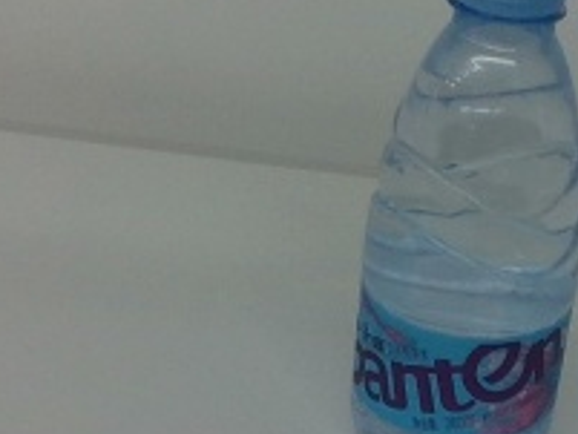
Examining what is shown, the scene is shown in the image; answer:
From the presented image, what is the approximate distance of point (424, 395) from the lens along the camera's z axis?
14.22 inches

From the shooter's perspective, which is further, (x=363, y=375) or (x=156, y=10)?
(x=156, y=10)

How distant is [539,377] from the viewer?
0.367 metres

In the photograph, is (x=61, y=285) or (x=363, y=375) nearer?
(x=363, y=375)

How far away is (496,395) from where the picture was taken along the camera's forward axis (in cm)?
35.9

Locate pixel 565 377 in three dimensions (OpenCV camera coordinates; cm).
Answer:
(10.1, 5.9, 46.8)

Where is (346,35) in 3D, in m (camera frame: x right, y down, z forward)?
(0.028, -0.088, 0.636)

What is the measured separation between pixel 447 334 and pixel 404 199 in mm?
39

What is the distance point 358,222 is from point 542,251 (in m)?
0.222

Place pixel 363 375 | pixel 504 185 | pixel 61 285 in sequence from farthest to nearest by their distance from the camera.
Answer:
pixel 61 285
pixel 363 375
pixel 504 185

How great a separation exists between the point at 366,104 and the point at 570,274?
30.3 cm

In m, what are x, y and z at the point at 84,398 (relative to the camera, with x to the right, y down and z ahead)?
(-0.067, 0.060, 0.434)

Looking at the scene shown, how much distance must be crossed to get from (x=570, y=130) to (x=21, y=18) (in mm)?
372

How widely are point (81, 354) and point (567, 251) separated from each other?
0.184m

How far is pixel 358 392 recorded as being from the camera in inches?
15.17

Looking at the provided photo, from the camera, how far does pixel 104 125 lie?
2.200ft

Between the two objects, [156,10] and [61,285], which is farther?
[156,10]

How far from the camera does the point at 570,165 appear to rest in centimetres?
34.6

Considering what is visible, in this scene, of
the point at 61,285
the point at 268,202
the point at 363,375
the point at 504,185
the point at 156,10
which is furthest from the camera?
the point at 156,10

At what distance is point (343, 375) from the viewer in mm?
459

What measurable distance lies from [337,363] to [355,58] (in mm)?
219

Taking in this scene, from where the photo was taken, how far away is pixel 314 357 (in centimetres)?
46.7

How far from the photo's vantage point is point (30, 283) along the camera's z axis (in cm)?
49.7
